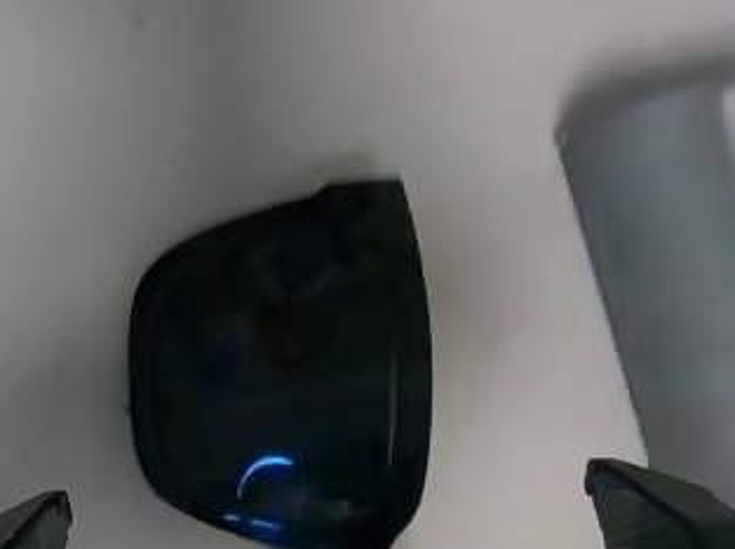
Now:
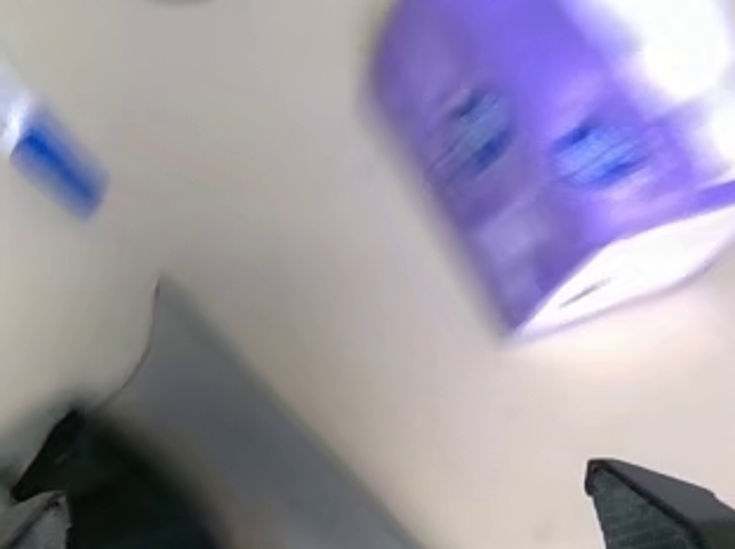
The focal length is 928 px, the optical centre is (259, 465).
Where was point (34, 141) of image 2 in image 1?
out of view
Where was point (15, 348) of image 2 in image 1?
[600, 18]
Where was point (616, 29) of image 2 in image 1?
out of view
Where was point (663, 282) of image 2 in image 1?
out of view
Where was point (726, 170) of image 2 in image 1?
out of view
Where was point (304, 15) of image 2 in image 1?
out of view
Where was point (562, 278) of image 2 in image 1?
out of view
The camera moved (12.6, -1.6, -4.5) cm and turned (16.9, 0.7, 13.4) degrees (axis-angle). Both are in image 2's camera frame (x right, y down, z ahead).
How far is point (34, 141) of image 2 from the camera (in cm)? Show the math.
Match in image 1: out of view, so can't triangulate
Estimated depth ≈ 29.8 cm
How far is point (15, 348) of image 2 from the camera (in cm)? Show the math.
Match in image 1: (600, 18)
Lens distortion: small
Without the rotation = (600, 18) rotated by (-16.9, -0.7, -13.4) degrees = (483, 263)
Shift in x = 483 - 15 = 468 px
Pixels from centre = 483 - 259 = 224 px
Depth = (focal length · move right - pixels from centre · move ahead) / shift = (928 · 12.6 - 224 · (-4.5)) / 468 = (11692.8 - (-1008)) / 468 = 12700.8 / 468 = 27.1 cm
